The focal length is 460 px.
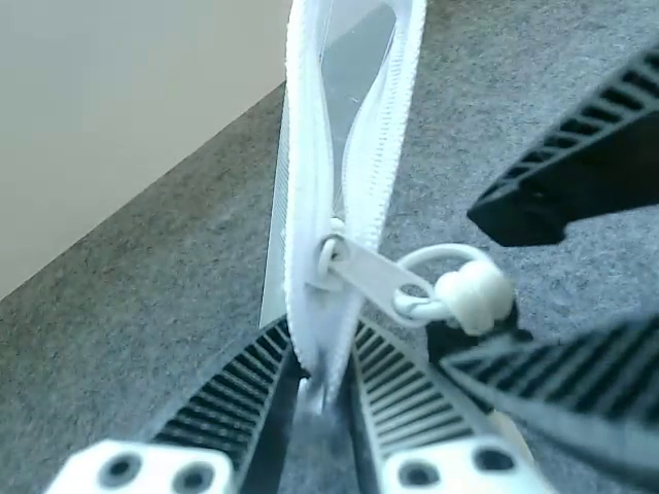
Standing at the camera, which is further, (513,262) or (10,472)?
(10,472)

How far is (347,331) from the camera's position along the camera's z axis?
0.340 feet

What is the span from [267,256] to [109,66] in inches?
9.12

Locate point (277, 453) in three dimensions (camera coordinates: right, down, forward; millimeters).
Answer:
(-11, 43, 97)

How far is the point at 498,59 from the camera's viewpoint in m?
0.383

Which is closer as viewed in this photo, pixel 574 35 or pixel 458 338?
pixel 458 338

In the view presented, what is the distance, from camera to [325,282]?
0.323 feet

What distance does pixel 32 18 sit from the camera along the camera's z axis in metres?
0.361

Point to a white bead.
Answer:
(469, 292)

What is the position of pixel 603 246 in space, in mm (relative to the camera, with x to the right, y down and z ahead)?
(147, -1, 251)

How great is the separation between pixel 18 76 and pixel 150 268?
0.614ft

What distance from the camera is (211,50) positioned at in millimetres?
451

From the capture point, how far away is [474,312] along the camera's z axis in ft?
0.299

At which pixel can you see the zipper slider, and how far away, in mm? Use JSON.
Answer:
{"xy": [332, 250], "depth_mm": 97}

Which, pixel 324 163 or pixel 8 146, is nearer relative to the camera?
pixel 324 163

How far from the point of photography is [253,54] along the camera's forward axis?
473 millimetres

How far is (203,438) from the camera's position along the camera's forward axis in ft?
0.274

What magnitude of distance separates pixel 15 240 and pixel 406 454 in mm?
469

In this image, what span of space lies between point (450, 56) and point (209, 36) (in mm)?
225
